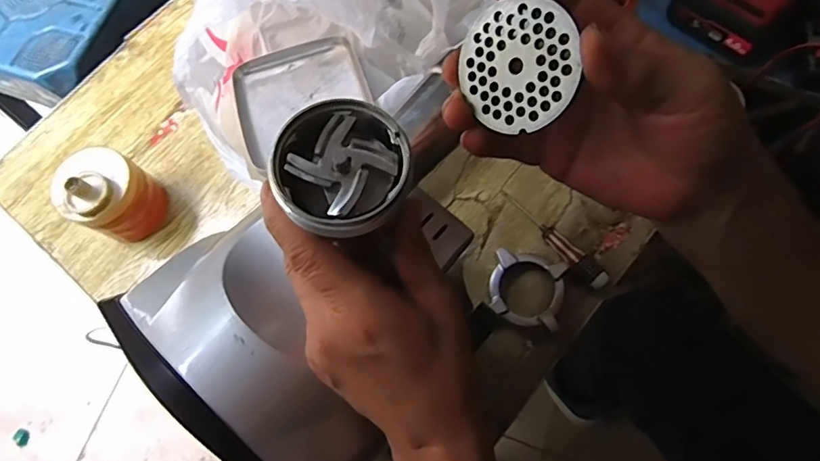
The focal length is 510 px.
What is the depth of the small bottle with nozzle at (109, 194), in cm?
56.1
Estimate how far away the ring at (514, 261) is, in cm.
53.5
